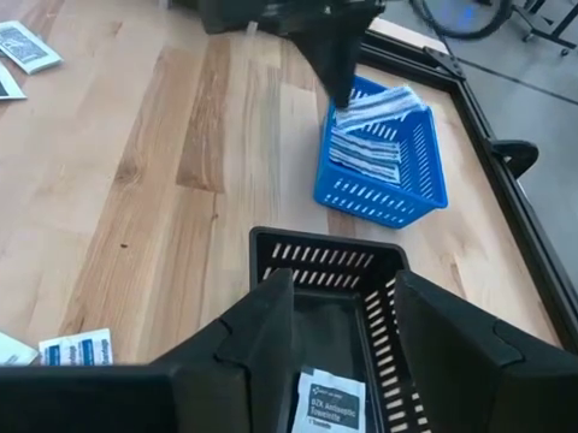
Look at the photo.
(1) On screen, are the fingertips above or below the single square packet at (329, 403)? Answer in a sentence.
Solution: In the camera image, the fingertips are above the single square packet at (329, 403).
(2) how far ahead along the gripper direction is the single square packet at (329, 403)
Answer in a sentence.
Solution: Along the tool axis, the single square packet at (329, 403) sits beyond the tool tip by 8.9 cm.
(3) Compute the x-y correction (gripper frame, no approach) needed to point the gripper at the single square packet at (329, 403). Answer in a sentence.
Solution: To line the gripper up with the single square packet at (329, 403) in its own frame, it should move 0.3 cm to the right and 13.7 cm down.
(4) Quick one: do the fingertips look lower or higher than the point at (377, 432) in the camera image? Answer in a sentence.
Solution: The fingertips are higher in the camera image.
